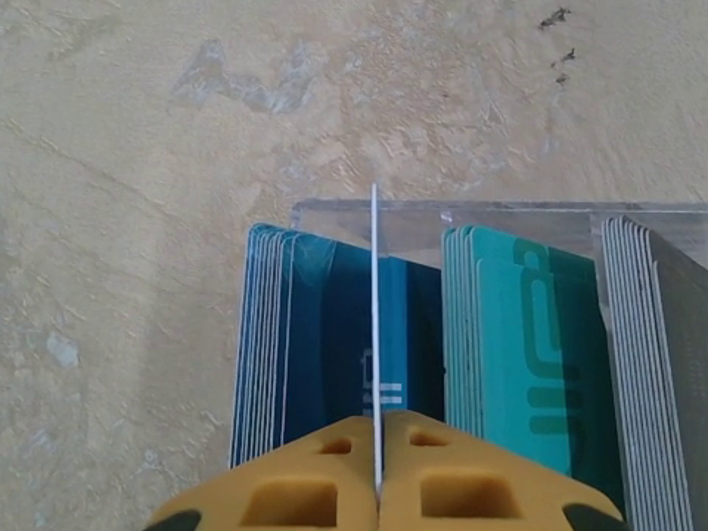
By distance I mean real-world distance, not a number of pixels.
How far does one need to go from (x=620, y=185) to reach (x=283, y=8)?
0.143 metres

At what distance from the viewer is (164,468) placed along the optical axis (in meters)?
0.187

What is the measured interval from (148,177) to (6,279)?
0.214ft

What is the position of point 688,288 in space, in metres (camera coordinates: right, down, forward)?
(0.077, 0.005, 0.130)

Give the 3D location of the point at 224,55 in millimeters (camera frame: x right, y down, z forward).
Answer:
(-51, -83, 223)

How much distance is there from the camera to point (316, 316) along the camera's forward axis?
0.380 feet

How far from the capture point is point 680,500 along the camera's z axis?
10.7 centimetres

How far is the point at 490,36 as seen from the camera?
0.653 feet

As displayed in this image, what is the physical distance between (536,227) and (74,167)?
0.175 metres

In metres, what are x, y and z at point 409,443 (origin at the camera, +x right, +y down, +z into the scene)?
(0.008, 0.024, 0.080)

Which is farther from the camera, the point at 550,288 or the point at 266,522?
the point at 550,288

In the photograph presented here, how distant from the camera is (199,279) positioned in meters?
0.201

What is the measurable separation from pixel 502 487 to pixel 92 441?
0.166 m

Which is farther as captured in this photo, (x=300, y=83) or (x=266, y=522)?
(x=300, y=83)

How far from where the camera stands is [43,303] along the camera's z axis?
212mm

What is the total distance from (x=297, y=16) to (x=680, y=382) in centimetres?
18.3

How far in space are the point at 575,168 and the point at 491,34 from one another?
2.33 inches

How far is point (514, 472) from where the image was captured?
0.071 m

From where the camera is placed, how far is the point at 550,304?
5.07 inches

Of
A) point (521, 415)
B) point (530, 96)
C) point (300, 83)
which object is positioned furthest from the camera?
point (300, 83)

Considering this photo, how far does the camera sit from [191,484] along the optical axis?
0.603ft

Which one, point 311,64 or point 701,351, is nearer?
point 701,351

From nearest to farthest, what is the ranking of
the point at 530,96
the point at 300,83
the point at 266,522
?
the point at 266,522 → the point at 530,96 → the point at 300,83
